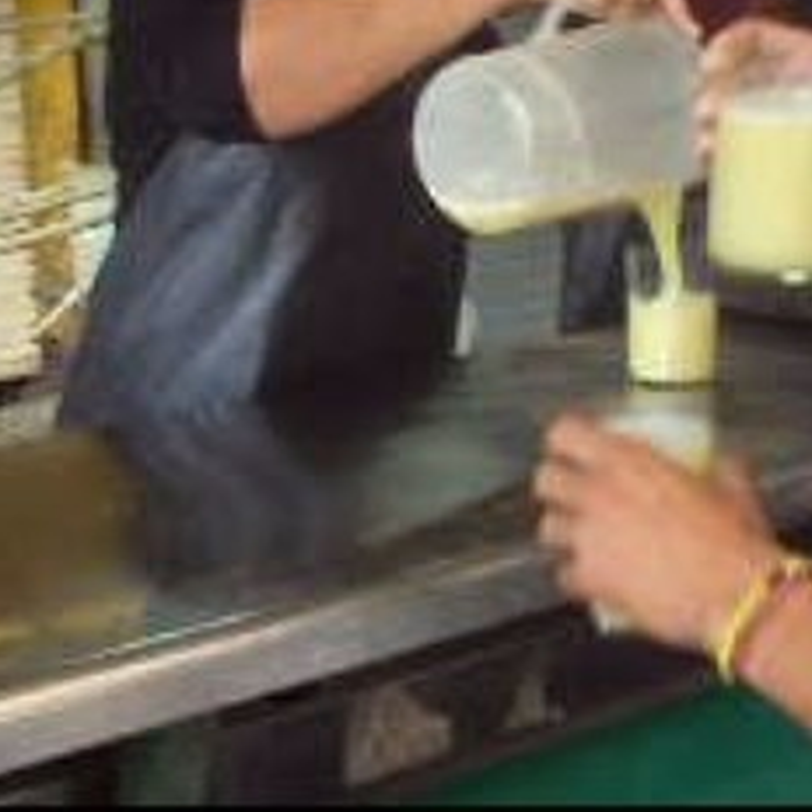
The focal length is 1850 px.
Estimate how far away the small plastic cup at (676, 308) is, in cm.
199.9
